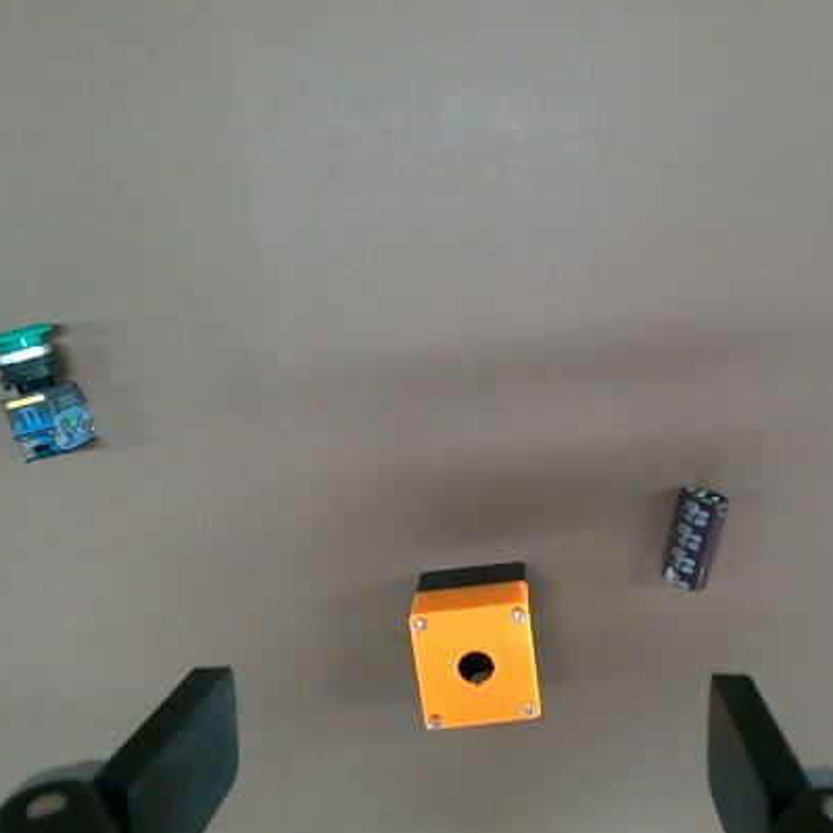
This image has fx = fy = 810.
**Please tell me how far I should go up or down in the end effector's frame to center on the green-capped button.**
Should be 28 millimeters up.

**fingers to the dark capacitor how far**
373 millimeters from the fingertips.

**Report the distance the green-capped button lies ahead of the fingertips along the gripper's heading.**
Around 323 millimeters forward.

